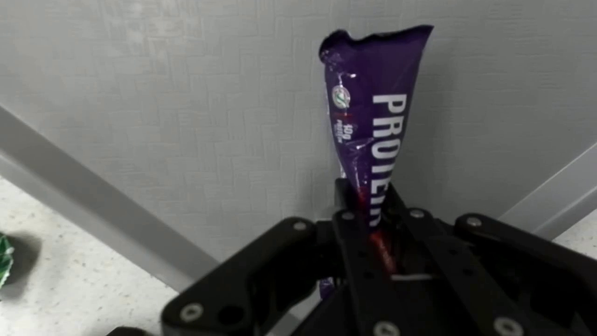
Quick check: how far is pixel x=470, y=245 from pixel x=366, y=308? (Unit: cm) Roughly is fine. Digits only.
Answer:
6
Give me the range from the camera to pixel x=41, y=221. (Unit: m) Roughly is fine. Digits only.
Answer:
0.19
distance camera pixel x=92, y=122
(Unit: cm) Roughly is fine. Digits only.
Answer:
17
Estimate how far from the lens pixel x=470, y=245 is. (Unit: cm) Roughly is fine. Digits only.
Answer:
12
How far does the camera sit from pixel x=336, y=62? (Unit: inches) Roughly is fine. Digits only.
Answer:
4
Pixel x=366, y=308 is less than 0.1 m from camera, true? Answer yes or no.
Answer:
yes
